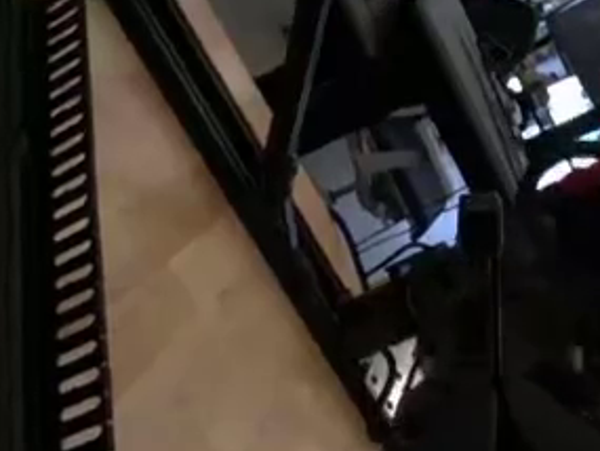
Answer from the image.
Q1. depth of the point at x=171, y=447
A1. 41.2 centimeters

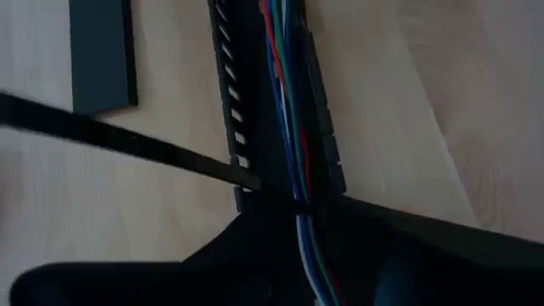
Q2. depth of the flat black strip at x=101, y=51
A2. 21.2 centimeters

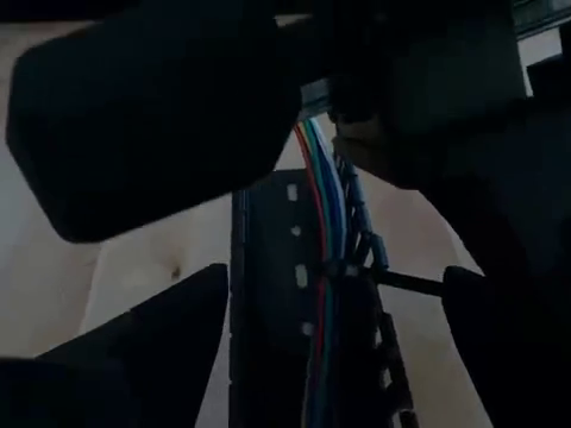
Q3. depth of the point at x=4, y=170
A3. 23.3 centimeters

